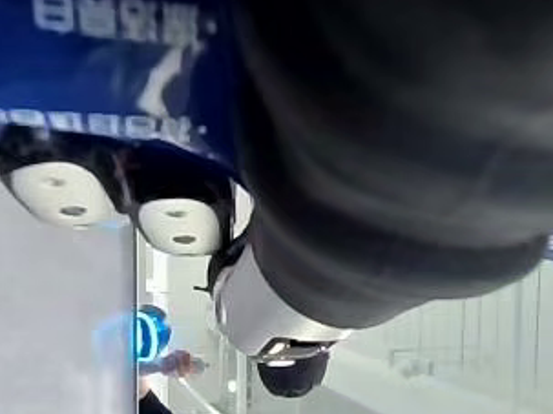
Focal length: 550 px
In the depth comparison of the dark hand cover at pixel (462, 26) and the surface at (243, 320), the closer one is the dark hand cover at pixel (462, 26).
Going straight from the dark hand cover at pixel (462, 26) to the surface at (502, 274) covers 0.035 metres.
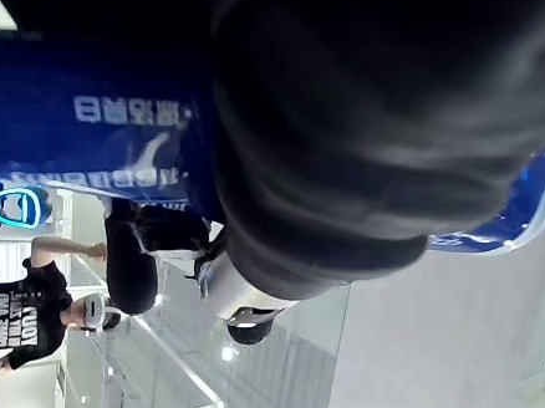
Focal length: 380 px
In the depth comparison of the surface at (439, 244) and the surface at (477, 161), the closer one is the surface at (477, 161).
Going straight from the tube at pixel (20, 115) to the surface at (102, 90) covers 0.017 metres.
